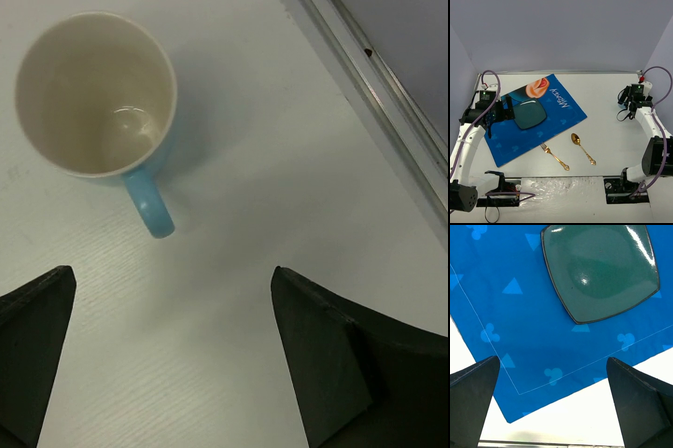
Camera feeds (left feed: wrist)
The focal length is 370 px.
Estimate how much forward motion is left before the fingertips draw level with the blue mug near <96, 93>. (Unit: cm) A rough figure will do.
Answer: about 14 centimetres
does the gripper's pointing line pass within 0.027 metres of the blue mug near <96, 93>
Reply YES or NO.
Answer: NO
